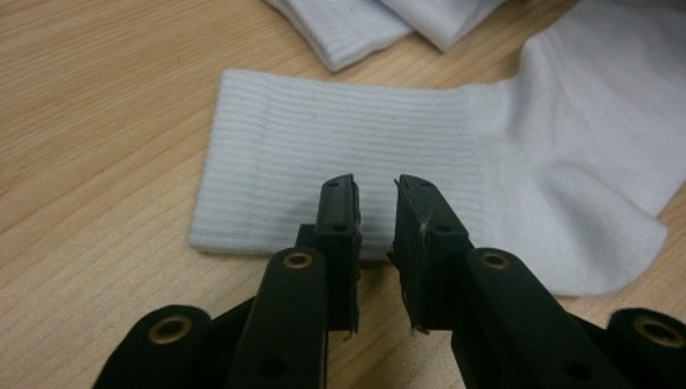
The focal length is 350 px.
Prompt: Give the 3D distance separating the flat white sock at column 453, row 154 and point column 335, row 21.
Response: About 78 millimetres

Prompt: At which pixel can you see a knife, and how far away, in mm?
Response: Can't see any knife

Prompt: I want to know how far point column 513, row 182 is from the camera.
Response: About 129 millimetres

